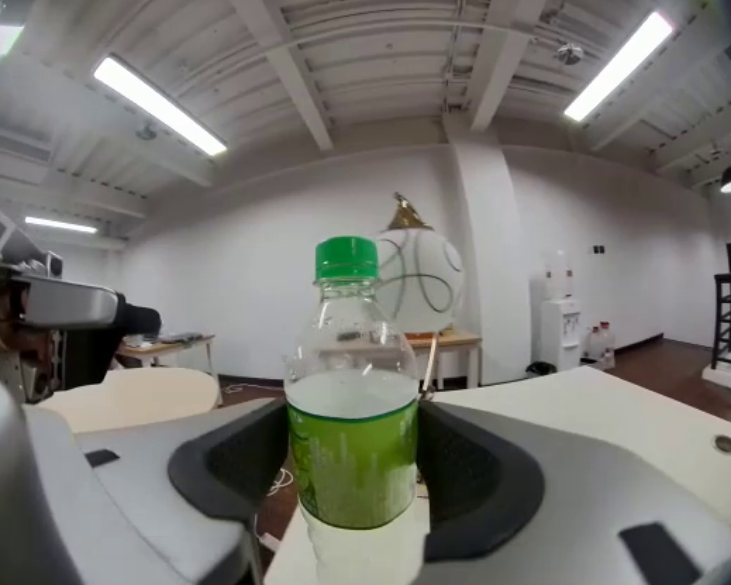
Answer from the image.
Is the point at <233, 398> located more distant from the camera compared to the point at <238, 333>?
Answer: No.
Straight-line distance, the point at <445, 198> to the point at <192, 168> in feet? Roughly is fine. Write numbers in words.
Answer: Ten feet.
Guess how far the point at <450, 199> is from the lens. Report lengths in feet. Roughly is fine. Write numbers in words.
Answer: Seven feet.
In this photo, does the point at <192, 168> lie less than 4.1 feet from the point the shot was taken from?
Answer: No.
The point at <233, 398> and the point at <423, 150>: distance in feet? Roughly is fine. Write numbers in words.
Answer: Twelve feet.
How far do you reckon the point at <238, 333> is from the point at <420, 143> in feet? Roughly is fine. Write numbers in words.
Answer: Eleven feet.
From this vantage point, how far off is the point at <420, 143> in feet? Roughly is fine. Write numbers in words.
Answer: Seven feet.
How far does the point at <445, 198> lie from the point of view of this shot in feet? Roughly is fine. Write numbers in words.
Answer: Seven feet.
